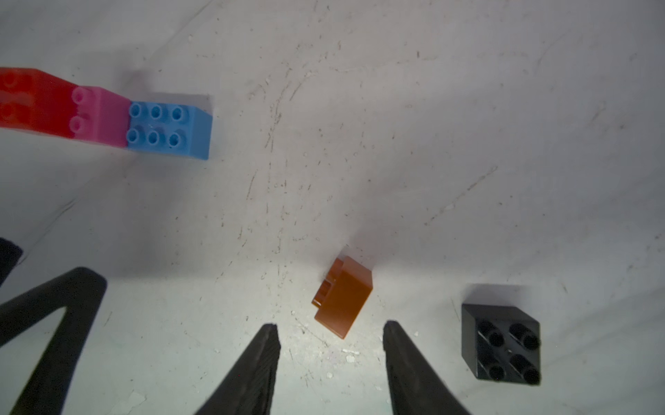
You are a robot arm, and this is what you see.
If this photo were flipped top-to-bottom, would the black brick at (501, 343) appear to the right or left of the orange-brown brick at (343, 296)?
right

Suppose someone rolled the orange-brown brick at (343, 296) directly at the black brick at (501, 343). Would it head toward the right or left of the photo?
right

